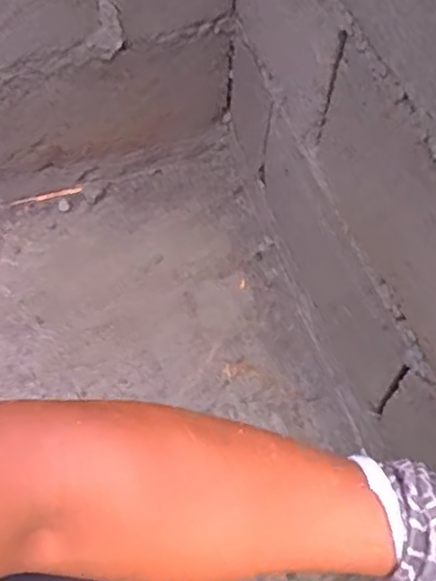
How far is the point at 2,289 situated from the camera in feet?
3.339

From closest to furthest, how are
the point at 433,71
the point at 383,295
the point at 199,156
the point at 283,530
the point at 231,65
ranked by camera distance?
the point at 283,530, the point at 433,71, the point at 383,295, the point at 231,65, the point at 199,156

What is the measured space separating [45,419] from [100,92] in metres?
0.796

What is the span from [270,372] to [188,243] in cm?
25.5

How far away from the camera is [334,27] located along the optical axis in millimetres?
727

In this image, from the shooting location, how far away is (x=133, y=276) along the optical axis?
1067 mm

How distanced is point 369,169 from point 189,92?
1.486 feet

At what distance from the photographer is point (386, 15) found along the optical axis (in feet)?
2.050

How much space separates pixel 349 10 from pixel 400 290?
0.287m

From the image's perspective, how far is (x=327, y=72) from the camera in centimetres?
77.7

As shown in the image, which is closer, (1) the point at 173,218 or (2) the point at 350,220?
(2) the point at 350,220

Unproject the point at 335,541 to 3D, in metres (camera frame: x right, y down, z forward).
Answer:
(0.060, 0.129, 0.350)

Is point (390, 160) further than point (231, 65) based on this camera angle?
No

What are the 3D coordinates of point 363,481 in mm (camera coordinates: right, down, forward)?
(79, 103, 370)

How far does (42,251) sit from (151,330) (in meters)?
0.220

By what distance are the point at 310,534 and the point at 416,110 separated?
404 mm

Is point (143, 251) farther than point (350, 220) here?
Yes

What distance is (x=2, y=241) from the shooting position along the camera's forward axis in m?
1.077

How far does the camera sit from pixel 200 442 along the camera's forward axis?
1.080 ft

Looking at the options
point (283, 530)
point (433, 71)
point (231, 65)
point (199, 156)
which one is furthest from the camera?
point (199, 156)

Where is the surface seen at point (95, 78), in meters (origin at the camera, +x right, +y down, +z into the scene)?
(-0.177, -0.306, 0.987)

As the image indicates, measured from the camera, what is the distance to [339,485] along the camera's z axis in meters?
0.360

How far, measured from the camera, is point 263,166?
1053mm
